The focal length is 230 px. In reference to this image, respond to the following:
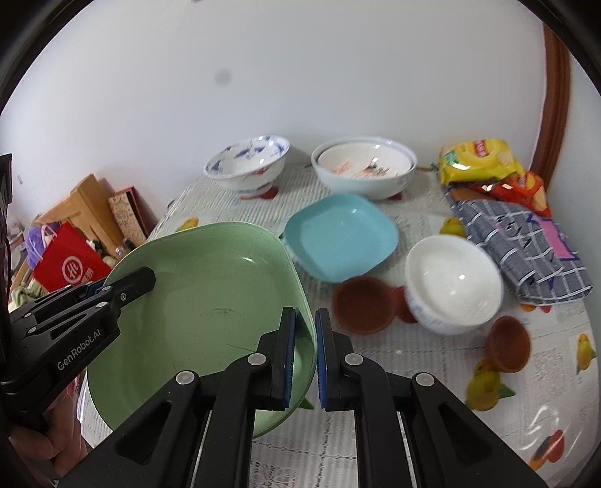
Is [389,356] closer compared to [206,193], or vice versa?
[389,356]

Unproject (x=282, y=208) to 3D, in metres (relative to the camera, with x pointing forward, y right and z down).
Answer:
(0.416, -0.041, -0.087)

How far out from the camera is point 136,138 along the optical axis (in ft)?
1.635

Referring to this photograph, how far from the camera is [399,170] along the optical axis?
0.402 m

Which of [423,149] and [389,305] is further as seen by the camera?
[423,149]

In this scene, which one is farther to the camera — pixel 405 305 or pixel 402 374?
pixel 405 305

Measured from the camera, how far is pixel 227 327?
0.451ft

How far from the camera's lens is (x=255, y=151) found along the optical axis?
1.615ft

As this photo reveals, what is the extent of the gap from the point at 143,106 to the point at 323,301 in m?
0.685

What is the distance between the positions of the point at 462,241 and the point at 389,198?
18.5 centimetres

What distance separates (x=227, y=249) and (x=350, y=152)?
0.396m

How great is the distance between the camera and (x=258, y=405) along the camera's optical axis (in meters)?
0.063

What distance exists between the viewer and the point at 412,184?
42.1 cm

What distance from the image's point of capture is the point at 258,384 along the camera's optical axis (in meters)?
0.067

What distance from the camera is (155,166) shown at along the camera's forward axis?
57.0 centimetres

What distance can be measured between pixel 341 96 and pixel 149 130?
20.97 inches

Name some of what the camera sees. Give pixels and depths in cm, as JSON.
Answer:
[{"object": "blue plate", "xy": [342, 235], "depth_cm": 33.8}, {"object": "blue-patterned footed bowl", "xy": [248, 161], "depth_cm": 49.9}, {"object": "plain white bowl", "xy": [453, 282], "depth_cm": 25.0}, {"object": "speckled green plate", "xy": [210, 312], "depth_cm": 14.3}]

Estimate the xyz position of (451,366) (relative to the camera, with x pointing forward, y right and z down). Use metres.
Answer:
(0.199, 0.163, 0.123)
